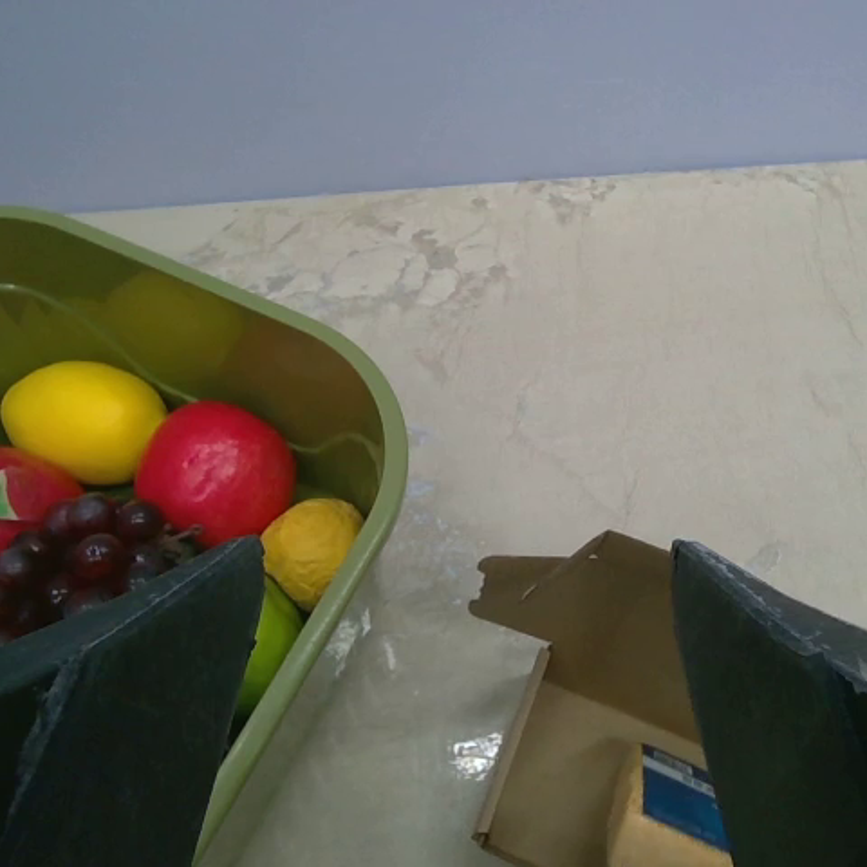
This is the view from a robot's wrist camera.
**Does a move to the right take the gripper toward the blue label at (680, 797)?**
Yes.

**In the camera image, which side of the box at (604, 624) is the gripper on: left or right?**
Left.

**On screen, must the blue label at (680, 797) move down or up to reach the box at (604, 624)?**
Up.

